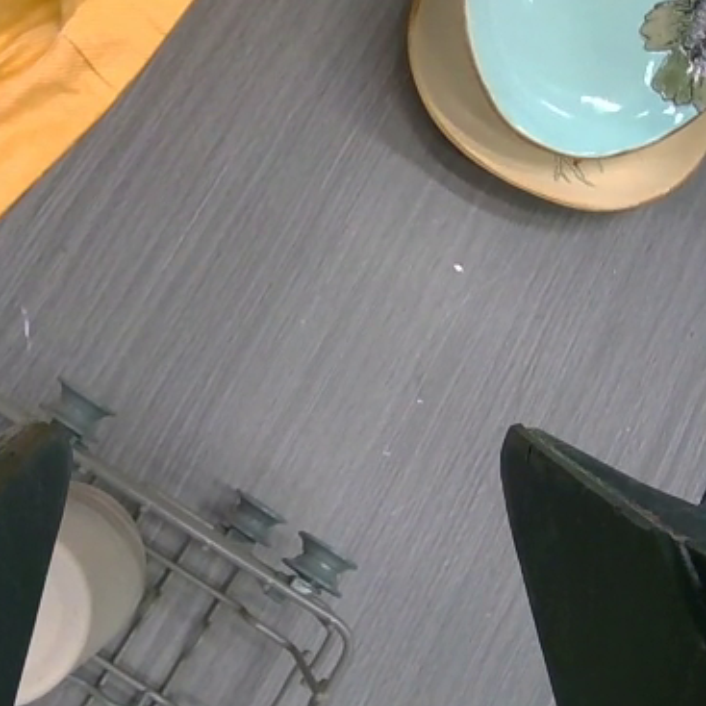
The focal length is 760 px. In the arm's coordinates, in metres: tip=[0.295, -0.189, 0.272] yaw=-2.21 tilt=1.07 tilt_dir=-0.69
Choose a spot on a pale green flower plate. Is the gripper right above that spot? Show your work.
Pale green flower plate: pixel (612, 24)
Going straight down, the gripper lands at: (235, 470)
Gap right in the picture: about 0.191 m
Gap up in the picture: about 0.231 m
Picture right, in the arm's axes = (cos(yaw), sin(yaw)) = (cos(-2.21), sin(-2.21)) = (-0.597, -0.803)
Picture up, in the arm's axes = (-sin(yaw), cos(yaw)) = (0.803, -0.597)
Move = gap right * picture right + gap up * picture up = 0.191 * (-0.597, -0.803) + 0.231 * (0.803, -0.597) = (0.071, -0.291) m
New position = tip + move = (0.295, -0.189) + (0.071, -0.291) = (0.366, -0.480) m
Length of the move = sqrt(0.071^2 + (-0.291)^2) = 0.300 m
Lined up (within 0.02 m)? 0.300 >= 0.02, so no
